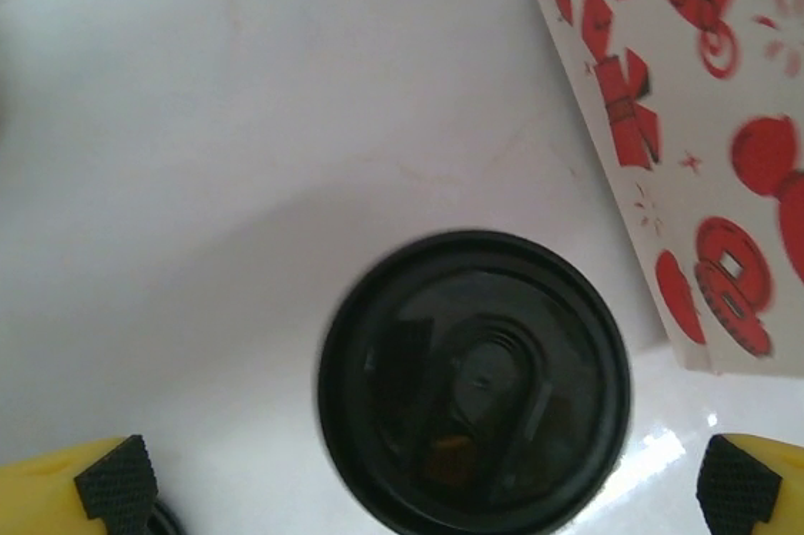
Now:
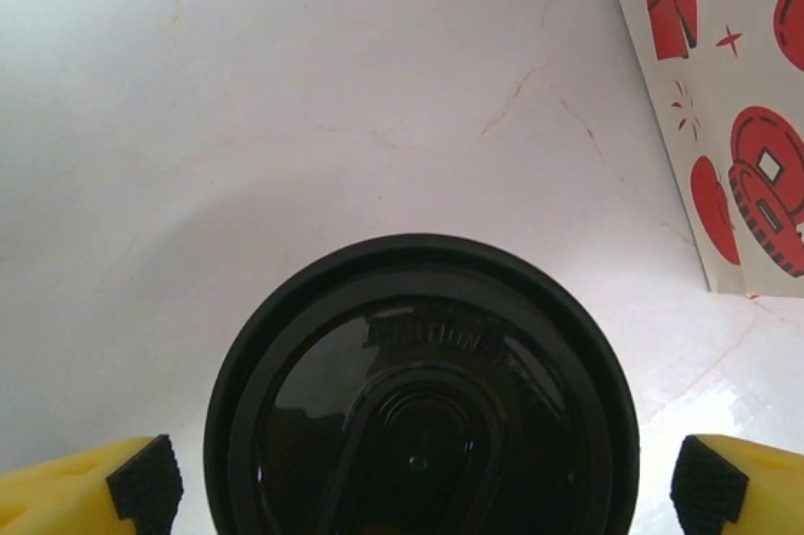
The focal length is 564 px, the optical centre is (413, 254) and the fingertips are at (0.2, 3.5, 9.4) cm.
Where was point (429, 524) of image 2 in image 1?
[491, 431]
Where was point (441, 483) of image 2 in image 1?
[501, 401]
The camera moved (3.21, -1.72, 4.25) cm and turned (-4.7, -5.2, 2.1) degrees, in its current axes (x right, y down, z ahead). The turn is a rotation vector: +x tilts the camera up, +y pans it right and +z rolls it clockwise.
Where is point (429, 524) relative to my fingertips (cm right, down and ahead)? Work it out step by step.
Same point in image 1: (491, 431)
Lens distortion: small
With the camera's turn undone = (491, 431) rotated by (4.7, 5.2, -2.1) degrees = (547, 380)
Disparity in y = 380 - 524 = -144 px
Pixels from centre = 380 - 254 = 126 px
Depth = (focal length × move down - pixels from centre × move ahead) / disparity = (564 × (-1.72) - 126 × 4.25) / (-144) = (-970.08 - 535.5) / (-144) = -1505.58 / (-144) = 10.5 cm
Right of the camera = (x - centre x) × depth / focal length = (429 - 413) × 10.5 / 564 = 0.3 cm
Down from the camera = (y - centre y) × depth / focal length = (524 - 254) × 10.5 / 564 = 5.0 cm
Offset = (right, down, depth) - fingertips = (0.3, 5.0, 10.5) - (0.2, 3.5, 9.4) = (0.1, 1.5, 1.1) cm
If I closed now, would that point be between the fingertips? no
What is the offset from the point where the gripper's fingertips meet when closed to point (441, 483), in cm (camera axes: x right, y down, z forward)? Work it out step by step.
Same point in image 1: (501, 401)
Lens distortion: small
With the camera's turn undone = (501, 401) rotated by (4.7, 5.2, -2.1) degrees = (557, 351)
Disparity in y = 351 - 483 = -132 px
Pixels from centre = 351 - 254 = 97 px
Depth = (focal length × move down - pixels from centre × move ahead) / disparity = (564 × (-1.72) - 97 × 4.25) / (-132) = (-970.08 - 412.25) / (-132) = -1382.33 / (-132) = 10.5 cm
Right of the camera = (x - centre x) × depth / focal length = (441 - 413) × 10.5 / 564 = 0.5 cm
Down from the camera = (y - centre y) × depth / focal length = (483 - 254) × 10.5 / 564 = 4.3 cm
Offset = (right, down, depth) - fingertips = (0.5, 4.3, 10.5) - (0.2, 3.5, 9.4) = (0.3, 0.8, 1.1) cm
If I closed now, would that point be between the fingertips? maybe
